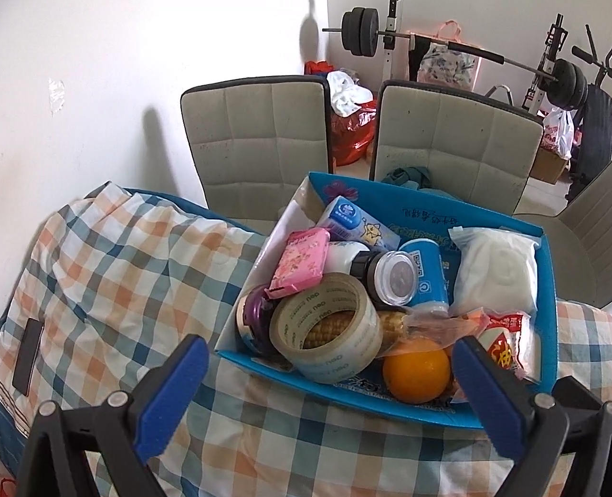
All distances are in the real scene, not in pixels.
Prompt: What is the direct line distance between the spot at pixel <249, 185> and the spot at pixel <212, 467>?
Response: About 68.8 centimeters, straight-line.

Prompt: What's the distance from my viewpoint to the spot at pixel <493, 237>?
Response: Roughly 27.1 centimeters.

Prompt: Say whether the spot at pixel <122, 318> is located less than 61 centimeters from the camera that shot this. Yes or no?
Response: Yes.

